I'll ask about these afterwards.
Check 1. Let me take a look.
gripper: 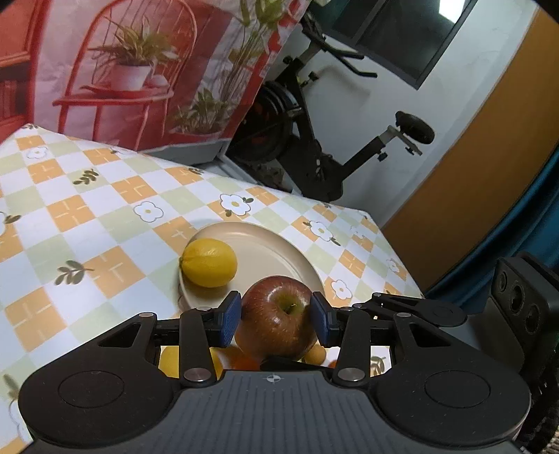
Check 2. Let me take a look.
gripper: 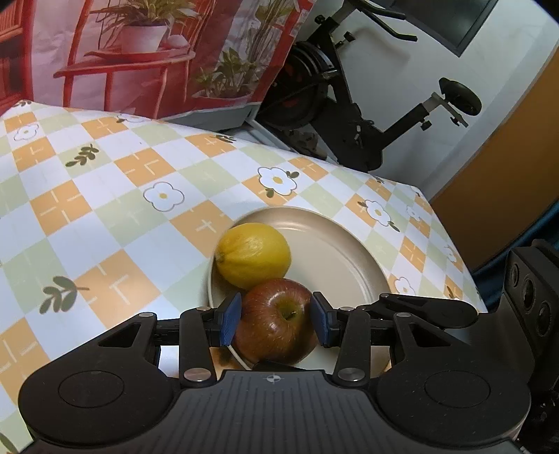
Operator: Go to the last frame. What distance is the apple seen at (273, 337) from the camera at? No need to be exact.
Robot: approx. 0.14m
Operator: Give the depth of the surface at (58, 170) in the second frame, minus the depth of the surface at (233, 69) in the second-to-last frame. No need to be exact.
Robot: -0.73m
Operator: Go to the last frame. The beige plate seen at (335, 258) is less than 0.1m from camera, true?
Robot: nope
